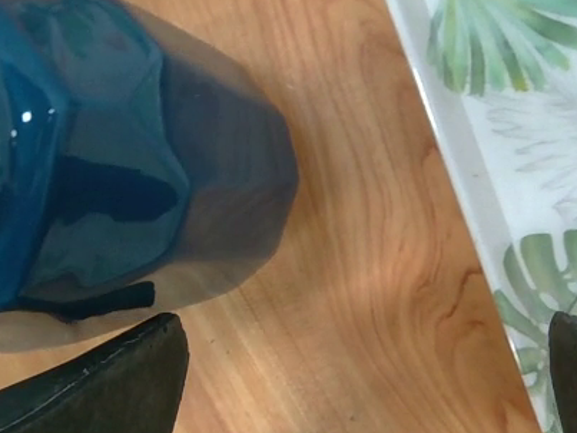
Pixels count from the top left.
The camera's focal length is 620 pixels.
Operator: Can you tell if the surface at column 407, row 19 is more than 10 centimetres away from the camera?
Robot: yes
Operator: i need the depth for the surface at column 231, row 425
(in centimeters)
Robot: 20.6 centimetres
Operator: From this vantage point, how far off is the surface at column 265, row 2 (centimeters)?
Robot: 19.9 centimetres
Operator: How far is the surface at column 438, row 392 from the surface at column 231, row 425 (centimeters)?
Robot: 7.0 centimetres
